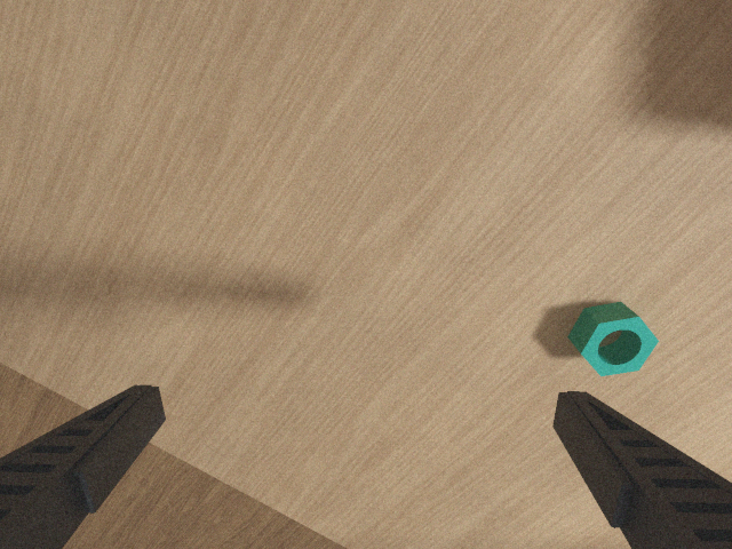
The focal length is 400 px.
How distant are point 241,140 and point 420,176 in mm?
52

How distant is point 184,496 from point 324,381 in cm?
120.0

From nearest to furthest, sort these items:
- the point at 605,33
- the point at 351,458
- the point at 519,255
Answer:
the point at 605,33 → the point at 519,255 → the point at 351,458

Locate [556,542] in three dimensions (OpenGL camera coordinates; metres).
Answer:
(0.081, -0.113, -0.168)

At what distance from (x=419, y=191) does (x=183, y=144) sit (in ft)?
0.23

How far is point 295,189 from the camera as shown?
0.12m

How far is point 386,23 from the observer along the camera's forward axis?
0.325 feet

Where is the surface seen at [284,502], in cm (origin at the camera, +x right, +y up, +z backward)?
(-3.5, -9.6, -16.7)

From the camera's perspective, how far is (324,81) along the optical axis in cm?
10.5

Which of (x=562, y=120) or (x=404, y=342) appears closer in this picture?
(x=562, y=120)

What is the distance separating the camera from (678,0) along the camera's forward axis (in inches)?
3.71

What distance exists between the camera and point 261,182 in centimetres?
11.6

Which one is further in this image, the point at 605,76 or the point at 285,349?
the point at 285,349

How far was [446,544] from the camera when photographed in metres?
0.17

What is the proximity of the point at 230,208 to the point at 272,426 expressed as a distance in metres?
0.08

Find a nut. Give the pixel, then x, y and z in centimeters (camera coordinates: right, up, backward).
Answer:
(620,349), at (8.1, -2.4, -12.6)

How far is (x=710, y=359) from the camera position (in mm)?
130

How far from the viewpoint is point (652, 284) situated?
122 millimetres
